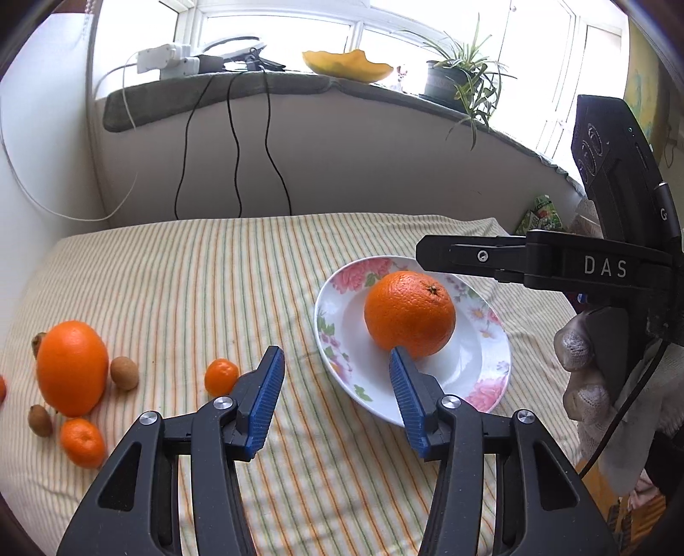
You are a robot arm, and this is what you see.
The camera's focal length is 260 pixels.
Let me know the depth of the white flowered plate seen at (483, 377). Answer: Approximately 188 millimetres
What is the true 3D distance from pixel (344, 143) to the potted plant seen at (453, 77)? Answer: Approximately 277 millimetres
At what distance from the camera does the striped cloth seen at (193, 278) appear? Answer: Approximately 240 millimetres
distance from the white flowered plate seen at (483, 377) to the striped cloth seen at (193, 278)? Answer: Approximately 288 millimetres
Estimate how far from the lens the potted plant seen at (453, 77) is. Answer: Approximately 367 millimetres
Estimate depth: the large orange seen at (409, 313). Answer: Approximately 181 millimetres
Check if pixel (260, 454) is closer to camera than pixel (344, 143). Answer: Yes
